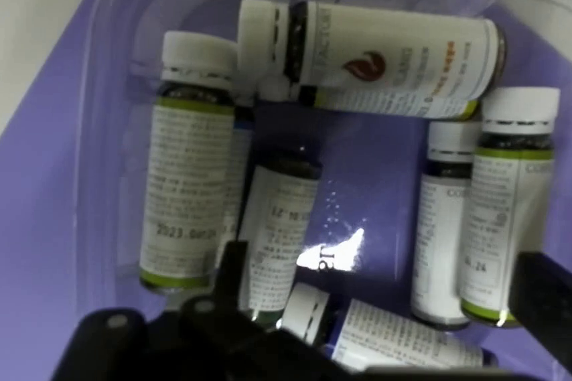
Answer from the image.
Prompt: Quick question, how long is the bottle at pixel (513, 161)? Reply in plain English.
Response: From one end to the other, the bottle at pixel (513, 161) is roughly 3.0 inches.

